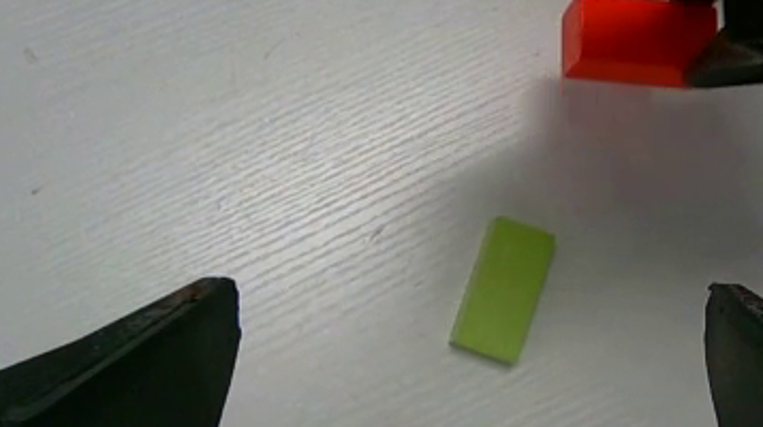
If y increases upward from the bottom of the image, is the y of the lime green block at (505, 285) minus the y of the red block at (629, 39) positive or negative?
negative
Imagine wiping the image blank with a sideways stroke beginning at the right border. Does the red block at (629, 39) vanish ahead of the centre point?
yes
Measuring horizontal pixel position from the image's left edge, is the lime green block at (505, 285) nearer to that edge than the red block at (629, 39)?
yes
